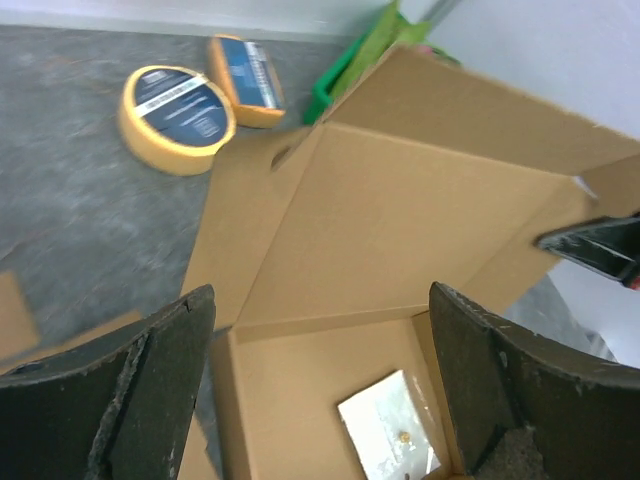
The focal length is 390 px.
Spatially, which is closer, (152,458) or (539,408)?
(539,408)

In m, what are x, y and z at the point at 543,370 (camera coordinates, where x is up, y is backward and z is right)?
(-0.024, -0.071, 0.040)

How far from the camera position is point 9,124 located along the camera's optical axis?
329 mm

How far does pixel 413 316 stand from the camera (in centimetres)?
49.8

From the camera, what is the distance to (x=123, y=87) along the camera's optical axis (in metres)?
0.403

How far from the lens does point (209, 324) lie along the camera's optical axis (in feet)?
0.460

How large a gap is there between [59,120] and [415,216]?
32.8 centimetres

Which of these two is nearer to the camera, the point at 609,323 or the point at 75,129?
the point at 75,129

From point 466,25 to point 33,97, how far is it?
29.65 inches

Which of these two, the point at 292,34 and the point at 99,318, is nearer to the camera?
the point at 99,318

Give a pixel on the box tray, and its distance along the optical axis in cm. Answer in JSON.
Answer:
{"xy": [300, 371], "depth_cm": 38.8}

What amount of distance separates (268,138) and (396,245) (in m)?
0.160

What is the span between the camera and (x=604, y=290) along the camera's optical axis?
74.7cm

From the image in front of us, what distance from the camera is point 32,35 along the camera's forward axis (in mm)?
371

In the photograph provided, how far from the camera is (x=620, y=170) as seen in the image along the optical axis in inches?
12.53

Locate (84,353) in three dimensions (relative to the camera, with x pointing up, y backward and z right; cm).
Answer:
(-2.4, -8.2, -5.1)

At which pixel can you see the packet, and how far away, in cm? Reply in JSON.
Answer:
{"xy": [395, 425], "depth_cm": 41.9}

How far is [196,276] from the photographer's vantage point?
0.767ft

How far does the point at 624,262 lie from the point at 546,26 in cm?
53.0
